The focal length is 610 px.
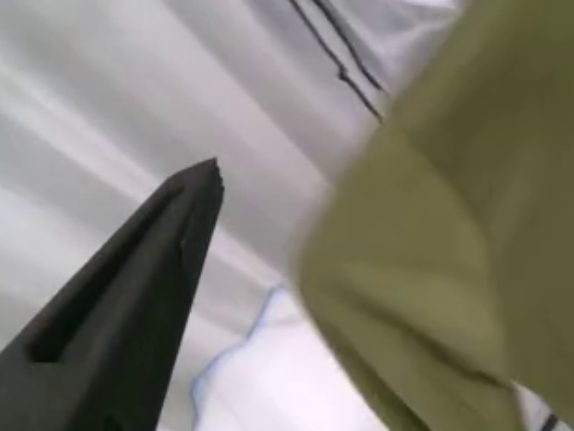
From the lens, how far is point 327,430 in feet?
4.222

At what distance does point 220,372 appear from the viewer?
153.2 cm

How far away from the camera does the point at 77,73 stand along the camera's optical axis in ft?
3.392

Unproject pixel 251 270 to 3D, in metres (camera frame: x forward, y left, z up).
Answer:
(1.445, 0.074, -0.126)

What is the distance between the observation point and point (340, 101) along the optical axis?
134.6 centimetres

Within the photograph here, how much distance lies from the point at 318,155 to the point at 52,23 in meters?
0.607

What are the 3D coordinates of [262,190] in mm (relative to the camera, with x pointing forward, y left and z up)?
(1361, 46, 56)

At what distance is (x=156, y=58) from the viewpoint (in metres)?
1.095

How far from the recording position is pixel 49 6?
96.6 cm

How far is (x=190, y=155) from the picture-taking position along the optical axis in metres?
1.209

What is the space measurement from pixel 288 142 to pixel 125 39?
1.334 ft

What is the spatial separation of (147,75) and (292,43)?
286 mm

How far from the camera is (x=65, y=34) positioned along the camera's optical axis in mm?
998

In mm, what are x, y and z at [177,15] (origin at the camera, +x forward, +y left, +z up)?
(1069, 181, 341)

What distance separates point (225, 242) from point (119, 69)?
0.446 m

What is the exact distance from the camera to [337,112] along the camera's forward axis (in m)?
1.361

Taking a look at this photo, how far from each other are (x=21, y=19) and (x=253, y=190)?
0.553m

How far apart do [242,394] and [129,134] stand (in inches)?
26.44
